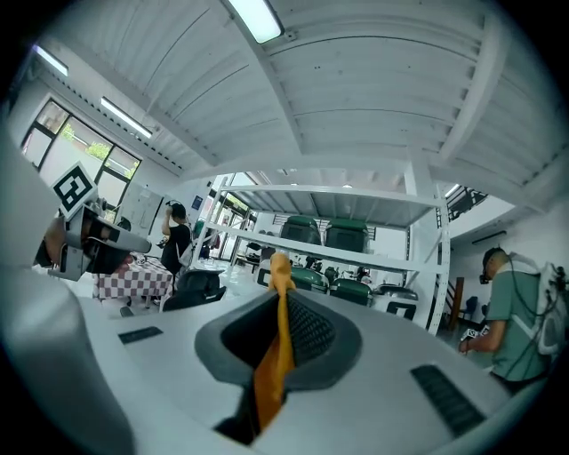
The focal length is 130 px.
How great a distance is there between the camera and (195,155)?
8.529 feet

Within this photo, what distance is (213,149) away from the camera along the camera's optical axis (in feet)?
7.507

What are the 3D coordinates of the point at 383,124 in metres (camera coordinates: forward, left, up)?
(1.089, -1.101, 1.124)

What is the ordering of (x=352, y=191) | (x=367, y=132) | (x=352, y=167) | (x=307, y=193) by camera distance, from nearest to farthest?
(x=352, y=191)
(x=307, y=193)
(x=367, y=132)
(x=352, y=167)

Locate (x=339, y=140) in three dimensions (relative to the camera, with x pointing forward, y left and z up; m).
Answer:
(1.537, -0.715, 1.118)

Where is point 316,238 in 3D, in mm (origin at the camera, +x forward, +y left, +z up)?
(1063, -257, -108)

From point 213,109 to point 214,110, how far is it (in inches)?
0.72

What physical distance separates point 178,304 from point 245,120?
2111 millimetres

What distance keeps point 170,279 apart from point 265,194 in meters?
1.466

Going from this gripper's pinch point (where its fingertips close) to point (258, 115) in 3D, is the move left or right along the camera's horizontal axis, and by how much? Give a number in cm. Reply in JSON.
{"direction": "left", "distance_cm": 34.1}

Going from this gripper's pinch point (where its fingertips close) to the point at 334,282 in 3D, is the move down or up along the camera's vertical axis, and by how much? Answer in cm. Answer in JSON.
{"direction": "down", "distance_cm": 35.2}

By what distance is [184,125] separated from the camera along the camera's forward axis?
1677 mm

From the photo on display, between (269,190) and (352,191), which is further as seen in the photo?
(269,190)

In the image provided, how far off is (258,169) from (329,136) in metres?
1.254

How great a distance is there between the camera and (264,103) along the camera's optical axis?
1251mm

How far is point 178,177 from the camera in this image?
133.26 inches

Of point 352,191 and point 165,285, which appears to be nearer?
point 352,191

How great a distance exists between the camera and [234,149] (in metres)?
2.211

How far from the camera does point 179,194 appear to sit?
349.4 cm

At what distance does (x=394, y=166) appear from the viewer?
129.4 centimetres

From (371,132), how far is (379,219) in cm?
107.4

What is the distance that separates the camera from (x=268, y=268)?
3.709 feet

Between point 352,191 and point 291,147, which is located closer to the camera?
point 352,191

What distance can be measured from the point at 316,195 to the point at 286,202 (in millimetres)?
398

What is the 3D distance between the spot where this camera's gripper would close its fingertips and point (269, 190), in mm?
1046

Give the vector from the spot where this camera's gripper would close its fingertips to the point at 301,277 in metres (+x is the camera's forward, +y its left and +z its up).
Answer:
(0.784, -0.123, -0.311)

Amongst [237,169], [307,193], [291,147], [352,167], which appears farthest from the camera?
[237,169]
